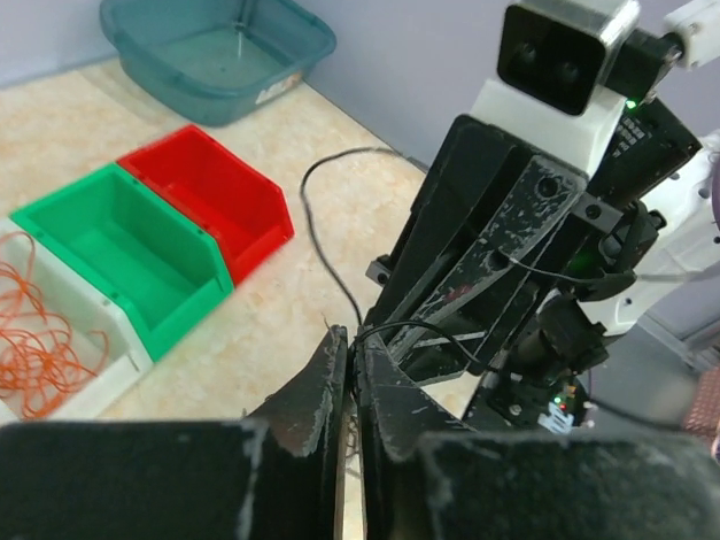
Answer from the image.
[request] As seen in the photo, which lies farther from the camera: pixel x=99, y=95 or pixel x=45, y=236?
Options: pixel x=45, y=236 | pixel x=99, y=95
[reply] pixel x=99, y=95
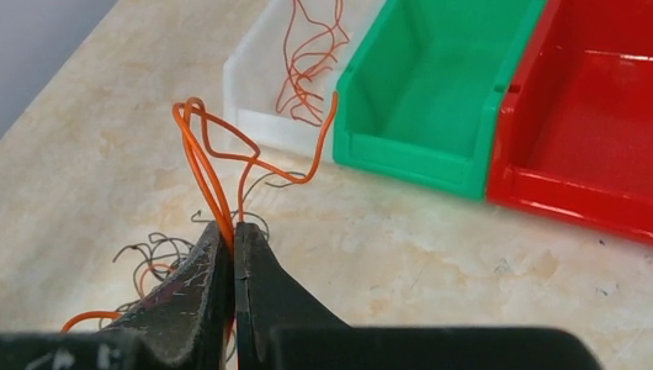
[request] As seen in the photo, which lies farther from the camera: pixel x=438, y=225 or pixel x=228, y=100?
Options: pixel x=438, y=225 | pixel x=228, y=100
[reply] pixel x=228, y=100
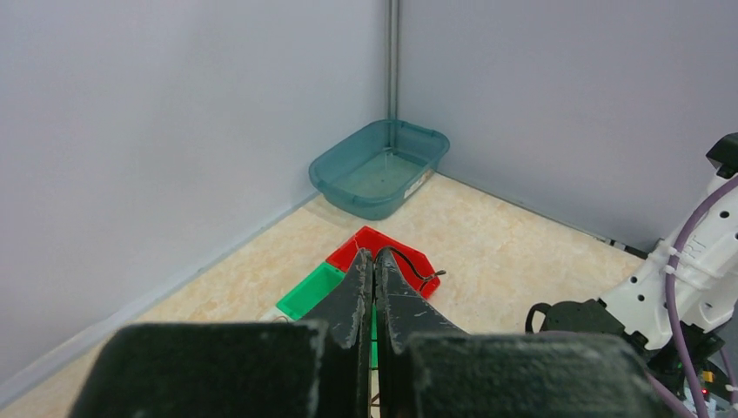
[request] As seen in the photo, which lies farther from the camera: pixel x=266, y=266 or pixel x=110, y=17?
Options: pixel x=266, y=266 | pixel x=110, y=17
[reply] pixel x=266, y=266
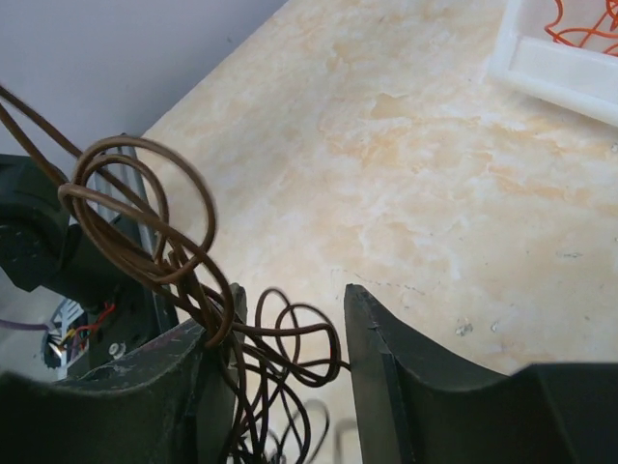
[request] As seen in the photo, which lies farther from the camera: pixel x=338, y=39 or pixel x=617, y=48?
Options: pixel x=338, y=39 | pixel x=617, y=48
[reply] pixel x=338, y=39
